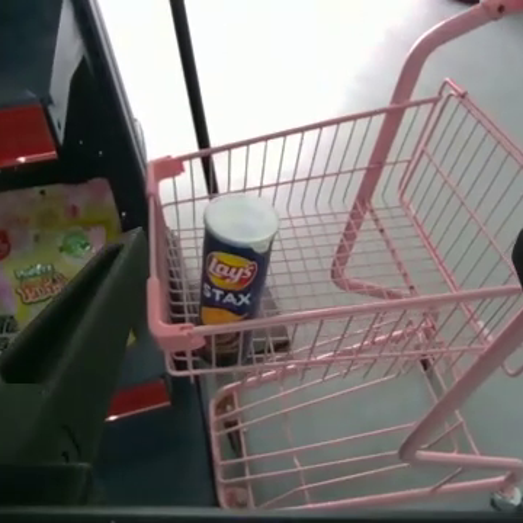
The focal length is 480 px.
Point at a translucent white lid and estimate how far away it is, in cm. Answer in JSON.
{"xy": [240, 215], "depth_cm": 43.0}
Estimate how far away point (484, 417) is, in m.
1.17
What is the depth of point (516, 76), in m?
2.45
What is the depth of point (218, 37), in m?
2.59
